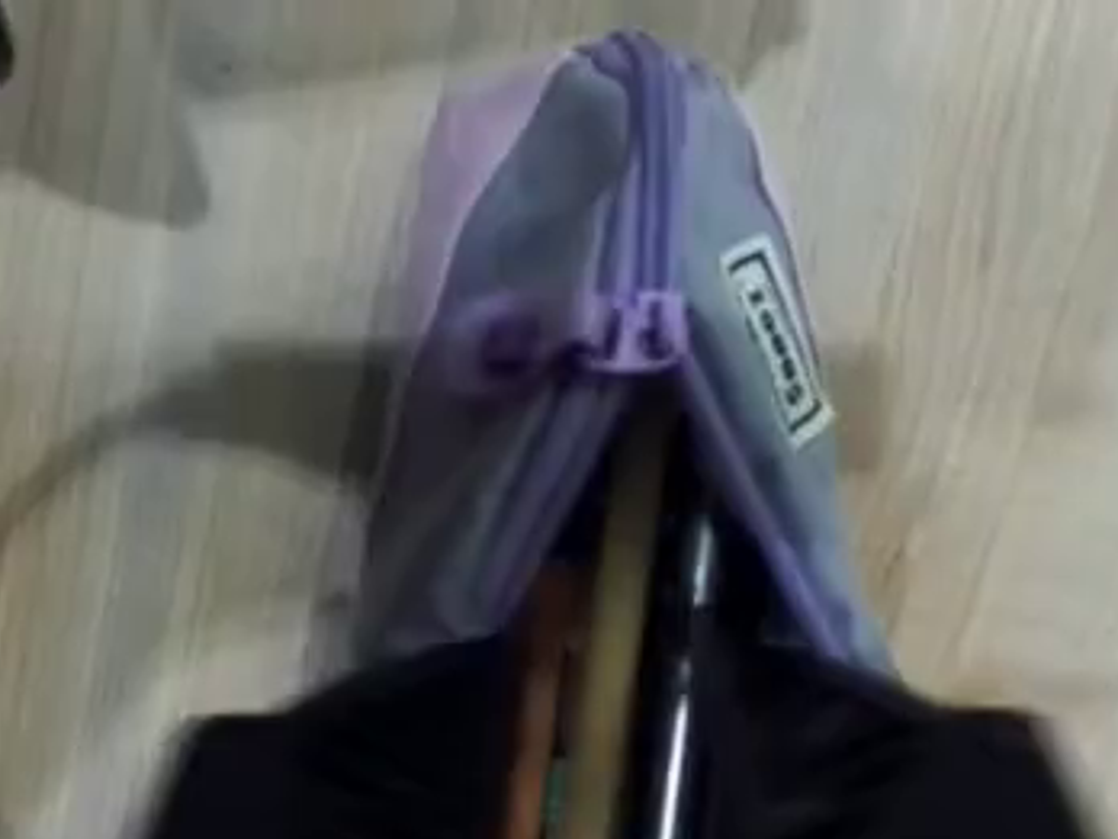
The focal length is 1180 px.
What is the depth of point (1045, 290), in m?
0.283
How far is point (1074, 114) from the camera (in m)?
0.275
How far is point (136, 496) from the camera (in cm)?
27.6
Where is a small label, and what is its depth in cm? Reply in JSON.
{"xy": [753, 261], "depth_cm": 23.4}
